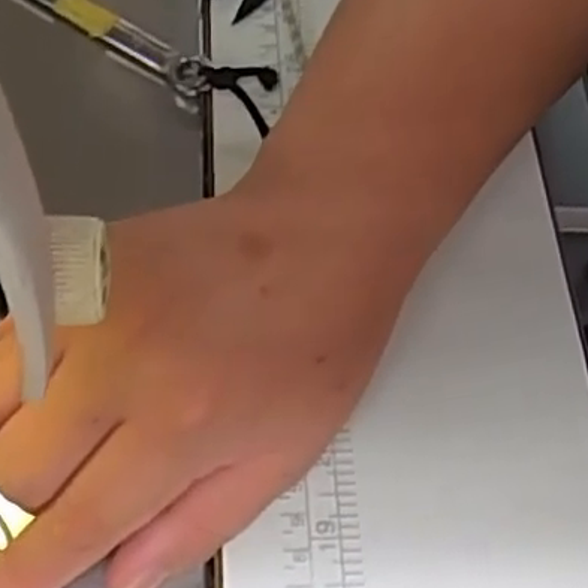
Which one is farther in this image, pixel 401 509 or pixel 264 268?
pixel 401 509

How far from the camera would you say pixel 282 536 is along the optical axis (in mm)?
273

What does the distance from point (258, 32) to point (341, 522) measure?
0.19 meters

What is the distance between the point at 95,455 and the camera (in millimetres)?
232

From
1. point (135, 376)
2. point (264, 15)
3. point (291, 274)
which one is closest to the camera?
point (135, 376)

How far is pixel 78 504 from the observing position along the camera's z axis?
0.768ft

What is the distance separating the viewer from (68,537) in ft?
0.77

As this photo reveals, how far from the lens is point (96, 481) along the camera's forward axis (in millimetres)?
232

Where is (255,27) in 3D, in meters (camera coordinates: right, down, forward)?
(-0.015, -0.104, 0.359)

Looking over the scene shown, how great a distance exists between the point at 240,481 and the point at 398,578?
2.25 inches

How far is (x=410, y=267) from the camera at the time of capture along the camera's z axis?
0.28m

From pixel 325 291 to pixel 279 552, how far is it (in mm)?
78

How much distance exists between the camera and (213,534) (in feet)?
0.83

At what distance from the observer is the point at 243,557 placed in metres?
0.27

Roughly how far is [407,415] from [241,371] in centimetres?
8.4

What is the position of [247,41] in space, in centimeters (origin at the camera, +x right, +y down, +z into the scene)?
(-1.8, -9.8, 35.7)

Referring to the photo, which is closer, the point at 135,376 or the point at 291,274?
the point at 135,376

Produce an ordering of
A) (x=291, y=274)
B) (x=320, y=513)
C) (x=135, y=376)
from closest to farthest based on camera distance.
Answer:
1. (x=135, y=376)
2. (x=291, y=274)
3. (x=320, y=513)

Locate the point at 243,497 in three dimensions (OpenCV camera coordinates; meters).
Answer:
(-0.014, 0.055, 0.253)

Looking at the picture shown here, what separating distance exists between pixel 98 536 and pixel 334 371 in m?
0.07

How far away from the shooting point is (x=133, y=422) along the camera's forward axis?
227 mm

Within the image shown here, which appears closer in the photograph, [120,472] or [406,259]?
[120,472]
